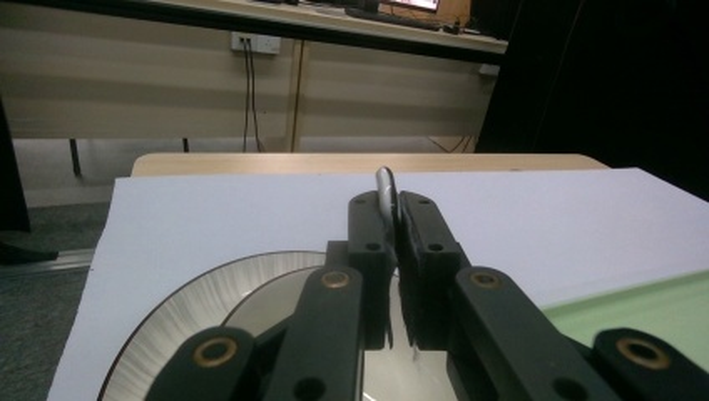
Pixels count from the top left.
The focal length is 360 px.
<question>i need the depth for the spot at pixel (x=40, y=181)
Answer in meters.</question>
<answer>1.41</answer>
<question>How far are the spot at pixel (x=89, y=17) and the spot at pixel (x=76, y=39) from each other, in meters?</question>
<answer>0.07</answer>
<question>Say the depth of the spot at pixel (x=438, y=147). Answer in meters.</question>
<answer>1.85</answer>
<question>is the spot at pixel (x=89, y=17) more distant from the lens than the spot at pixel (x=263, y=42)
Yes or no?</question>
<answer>No</answer>
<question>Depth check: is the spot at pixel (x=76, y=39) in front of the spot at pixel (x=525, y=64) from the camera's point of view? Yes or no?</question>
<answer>Yes</answer>
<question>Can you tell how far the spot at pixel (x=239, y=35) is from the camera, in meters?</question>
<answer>1.19</answer>
